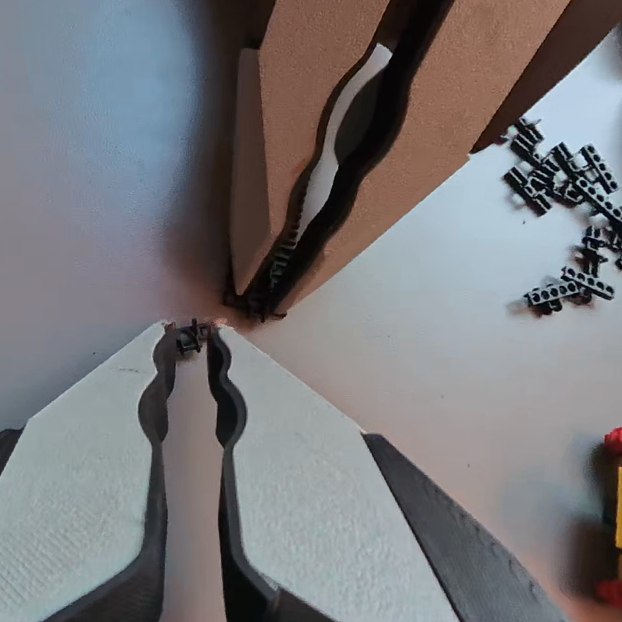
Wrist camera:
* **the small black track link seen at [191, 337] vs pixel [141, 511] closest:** Pixel [141, 511]
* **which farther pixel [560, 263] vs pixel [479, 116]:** Pixel [560, 263]
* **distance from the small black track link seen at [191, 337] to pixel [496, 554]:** 10 centimeters
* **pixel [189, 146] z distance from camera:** 18 centimeters
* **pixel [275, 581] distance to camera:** 7 centimeters
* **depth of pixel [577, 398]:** 21 centimeters
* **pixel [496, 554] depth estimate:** 8 centimeters
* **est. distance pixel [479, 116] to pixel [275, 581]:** 12 centimeters
